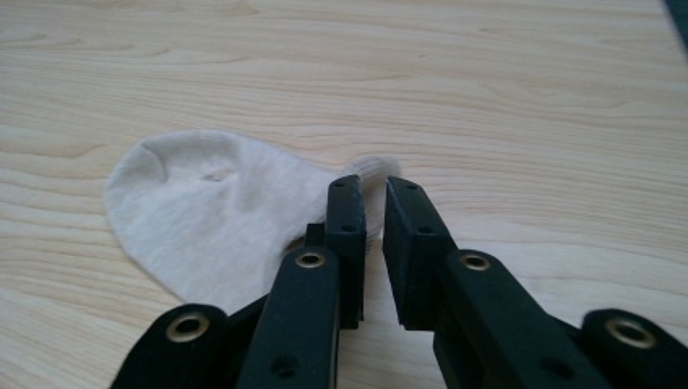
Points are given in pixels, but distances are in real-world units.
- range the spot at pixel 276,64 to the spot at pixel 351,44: 54 millimetres
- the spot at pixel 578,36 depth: 234 millimetres
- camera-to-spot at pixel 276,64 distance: 238 millimetres
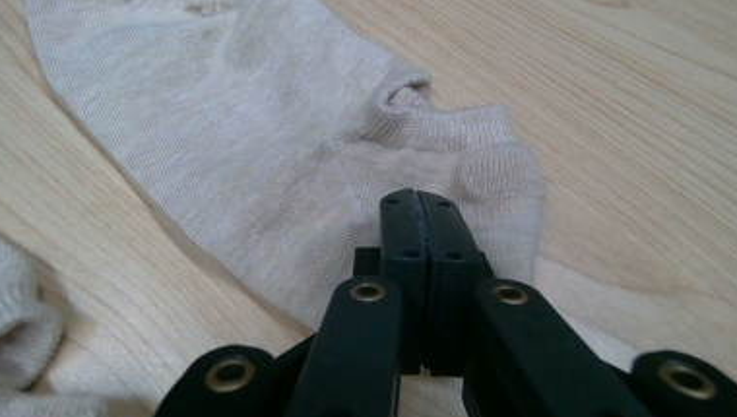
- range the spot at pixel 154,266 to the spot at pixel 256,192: 35 millimetres
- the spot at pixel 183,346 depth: 100 millimetres
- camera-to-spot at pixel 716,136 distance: 137 millimetres
